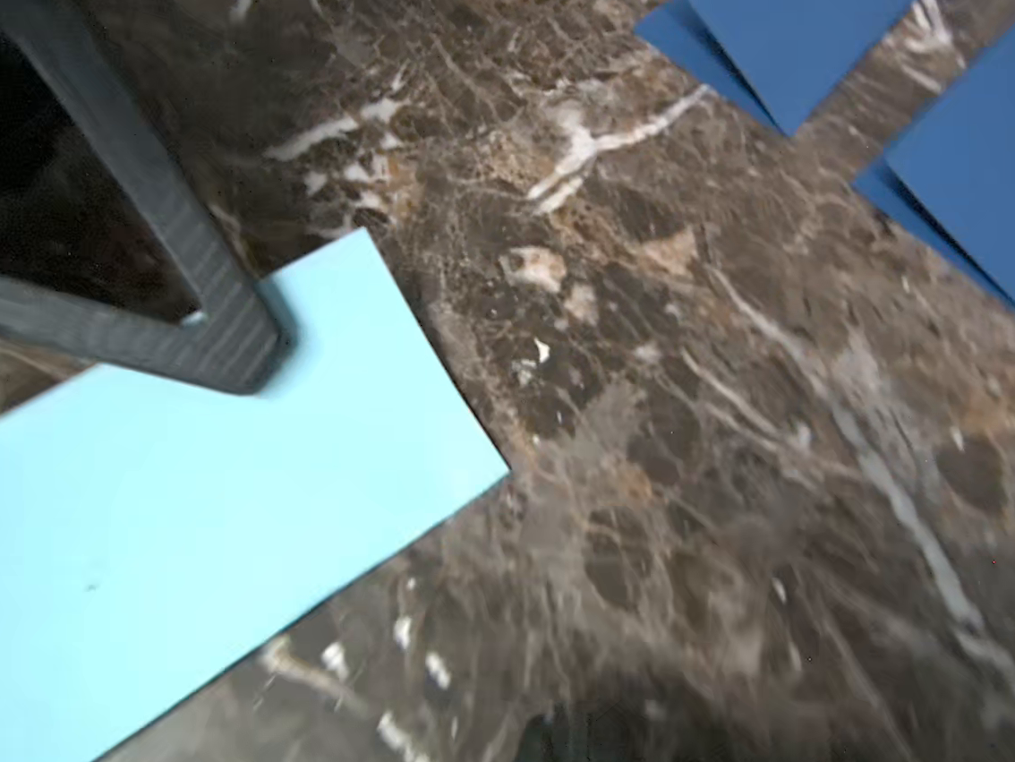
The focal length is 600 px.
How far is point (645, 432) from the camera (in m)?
0.138
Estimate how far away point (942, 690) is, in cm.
12.1
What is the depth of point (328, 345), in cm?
13.3
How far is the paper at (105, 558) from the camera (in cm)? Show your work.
Real size ≈ 6.0 cm
Opposite edges: (17, 410), (187, 694)
Size in the image = √((187 - 17)² + (694 - 410)²) = 331 px
Distance from the camera = focal length × real size / size in the image = 600 × 6.0 / 331 = 10.9 cm
